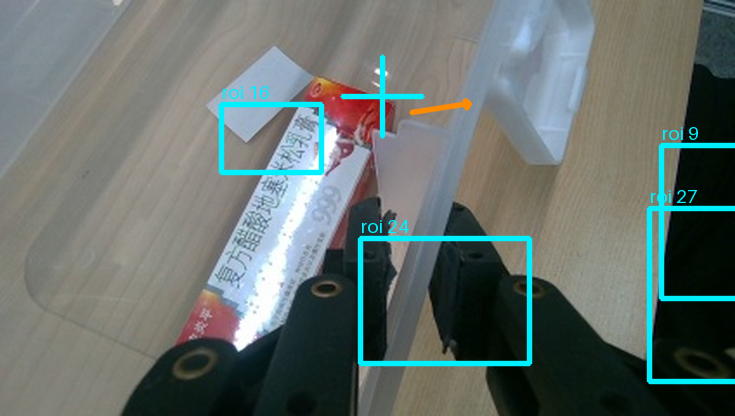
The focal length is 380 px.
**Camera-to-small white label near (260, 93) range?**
0.205 m

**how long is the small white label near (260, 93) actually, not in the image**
0.051 m

